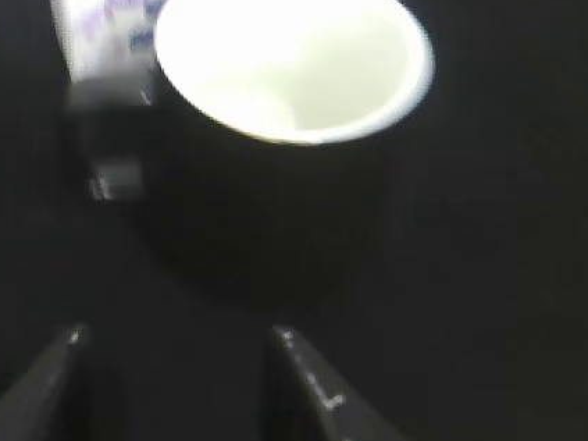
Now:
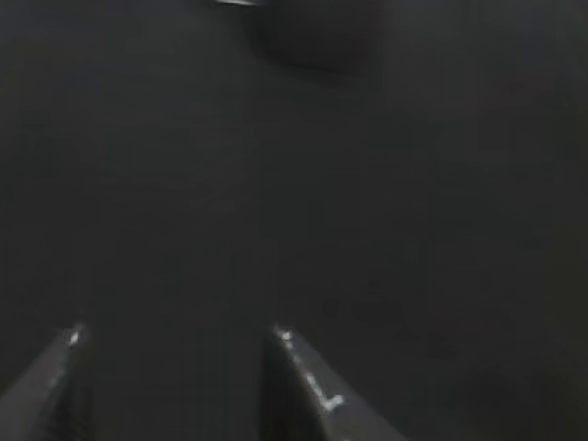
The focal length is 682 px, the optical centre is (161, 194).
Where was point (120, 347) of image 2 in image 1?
out of view
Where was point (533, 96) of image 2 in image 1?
out of view
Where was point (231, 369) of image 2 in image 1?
out of view
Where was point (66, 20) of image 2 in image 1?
out of view
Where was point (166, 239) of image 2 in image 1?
out of view
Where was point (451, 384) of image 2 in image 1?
out of view
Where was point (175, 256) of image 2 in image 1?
out of view
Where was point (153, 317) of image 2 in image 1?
out of view
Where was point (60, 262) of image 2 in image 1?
out of view
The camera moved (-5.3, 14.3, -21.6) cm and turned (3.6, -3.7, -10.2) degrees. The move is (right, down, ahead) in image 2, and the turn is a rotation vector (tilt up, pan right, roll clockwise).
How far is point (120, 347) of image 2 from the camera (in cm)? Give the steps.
In image 1: out of view, so can't triangulate
Depth: about 31.4 cm
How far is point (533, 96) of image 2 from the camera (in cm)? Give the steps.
In image 1: out of view, so can't triangulate
Depth: about 45.2 cm
